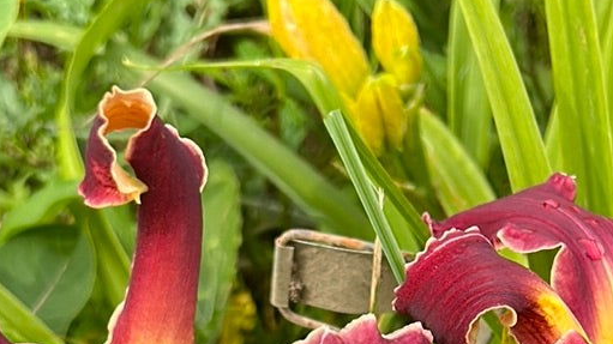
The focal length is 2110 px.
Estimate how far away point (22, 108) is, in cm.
68.4
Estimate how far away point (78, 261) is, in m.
0.571
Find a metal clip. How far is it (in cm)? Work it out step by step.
Location: (329, 277)
Opposite edges: (272, 271), (394, 284)
Span in pixels = √((394 − 272)² + (284 − 271)²) = 123 px
Real span ≈ 2.9 cm
Distance = focal length × real span ÷ span in pixels = 2110 × 2.9 ÷ 123 = 49.7 cm
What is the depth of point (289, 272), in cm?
50.9
